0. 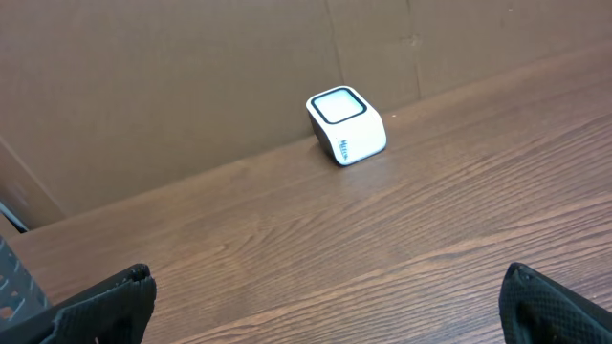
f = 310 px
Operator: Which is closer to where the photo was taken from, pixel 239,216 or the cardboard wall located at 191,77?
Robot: Pixel 239,216
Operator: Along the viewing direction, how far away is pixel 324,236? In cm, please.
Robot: 36.6 centimetres
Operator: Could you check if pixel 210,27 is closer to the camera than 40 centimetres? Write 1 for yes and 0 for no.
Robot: 0
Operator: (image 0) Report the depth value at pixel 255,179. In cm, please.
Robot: 53.8 centimetres
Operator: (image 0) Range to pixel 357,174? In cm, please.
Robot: 45.9 centimetres
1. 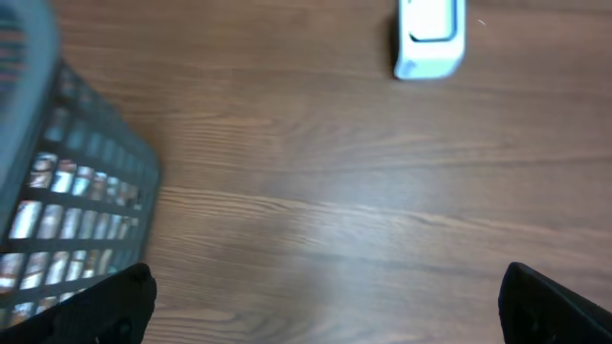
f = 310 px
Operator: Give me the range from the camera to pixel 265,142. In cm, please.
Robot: 47.5 centimetres
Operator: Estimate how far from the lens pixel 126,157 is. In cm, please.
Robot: 33.5 centimetres
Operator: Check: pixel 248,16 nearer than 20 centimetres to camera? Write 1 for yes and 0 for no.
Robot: 0
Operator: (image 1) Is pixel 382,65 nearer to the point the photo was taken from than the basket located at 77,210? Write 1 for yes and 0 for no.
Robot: 0
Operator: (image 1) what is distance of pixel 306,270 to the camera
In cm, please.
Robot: 43.2 centimetres
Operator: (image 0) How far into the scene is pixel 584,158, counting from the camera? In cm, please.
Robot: 35.3 centimetres
